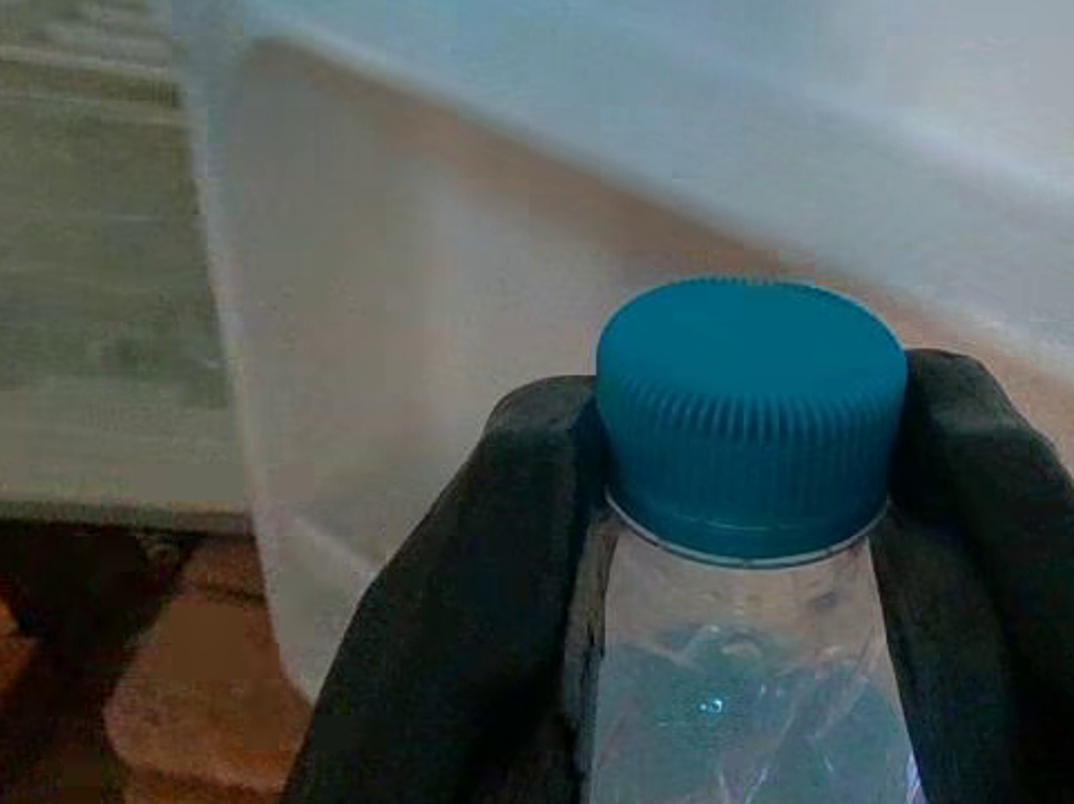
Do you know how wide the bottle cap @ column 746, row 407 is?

about 2.7cm

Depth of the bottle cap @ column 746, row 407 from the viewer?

about 7.6cm

